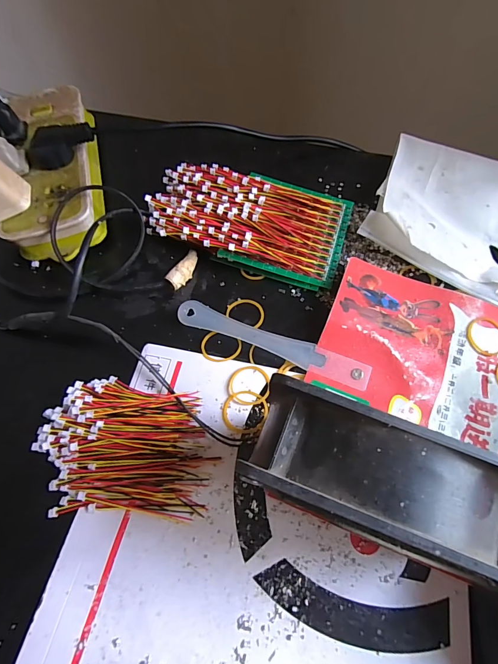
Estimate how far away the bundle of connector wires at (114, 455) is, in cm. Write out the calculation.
Edges: (31, 447), (206, 447)
Physical size ≈ 11.6 cm
Size in pixels = 206 - 31 = 175 px
Focal length ≈ 350 px
Distance from the camera = focal length · physical size / size in pixels = 350 · 11.6 / 175 = 23.2 cm
